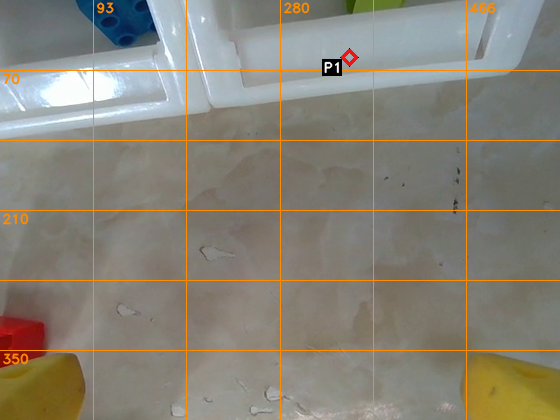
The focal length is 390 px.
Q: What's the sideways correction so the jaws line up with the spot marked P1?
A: Estimate: 29 mm to the right.
